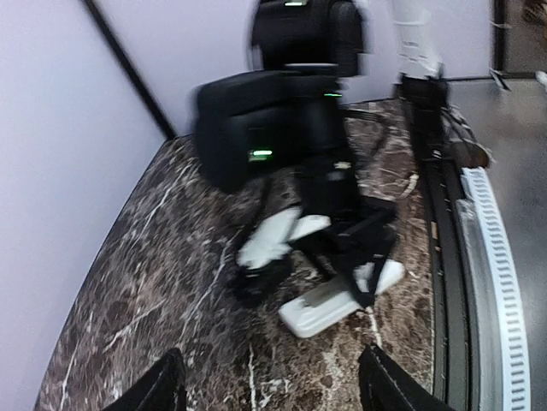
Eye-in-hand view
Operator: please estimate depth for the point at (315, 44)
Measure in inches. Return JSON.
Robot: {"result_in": 6.9}
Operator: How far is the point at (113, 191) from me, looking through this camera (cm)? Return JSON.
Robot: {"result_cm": 73.3}
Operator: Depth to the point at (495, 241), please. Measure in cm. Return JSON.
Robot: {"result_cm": 32.8}
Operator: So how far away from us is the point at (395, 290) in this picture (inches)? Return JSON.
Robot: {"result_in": 13.9}
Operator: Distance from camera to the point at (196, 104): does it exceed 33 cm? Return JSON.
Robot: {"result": false}
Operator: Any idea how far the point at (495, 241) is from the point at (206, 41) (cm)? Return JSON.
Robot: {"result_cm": 78.2}
